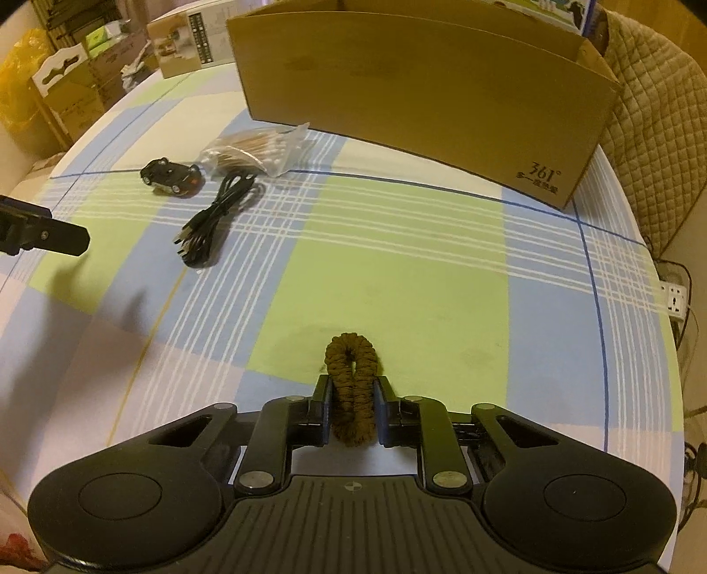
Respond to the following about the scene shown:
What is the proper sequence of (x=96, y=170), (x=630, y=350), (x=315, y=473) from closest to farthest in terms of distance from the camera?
1. (x=315, y=473)
2. (x=630, y=350)
3. (x=96, y=170)

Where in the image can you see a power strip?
(674,300)

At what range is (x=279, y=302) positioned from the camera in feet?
0.670

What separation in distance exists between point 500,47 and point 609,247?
0.187 meters

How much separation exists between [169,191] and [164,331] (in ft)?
0.490

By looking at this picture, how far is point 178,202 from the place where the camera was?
10.24 inches

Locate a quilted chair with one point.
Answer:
(654,115)

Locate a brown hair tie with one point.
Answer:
(352, 380)

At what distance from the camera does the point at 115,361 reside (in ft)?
0.605

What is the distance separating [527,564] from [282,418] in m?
0.069

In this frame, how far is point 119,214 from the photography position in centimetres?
26.0

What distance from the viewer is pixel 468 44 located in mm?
161

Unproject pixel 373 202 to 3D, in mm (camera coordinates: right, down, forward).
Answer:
(15, -79, 245)

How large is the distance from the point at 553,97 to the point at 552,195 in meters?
0.090

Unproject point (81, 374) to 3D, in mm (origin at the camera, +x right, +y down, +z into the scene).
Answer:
(-201, 51, 179)

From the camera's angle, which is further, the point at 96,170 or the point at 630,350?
the point at 96,170

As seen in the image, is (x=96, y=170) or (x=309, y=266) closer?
(x=309, y=266)

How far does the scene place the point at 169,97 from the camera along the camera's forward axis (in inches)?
15.48

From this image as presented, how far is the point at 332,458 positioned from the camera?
0.504 feet

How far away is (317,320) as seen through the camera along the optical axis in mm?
197
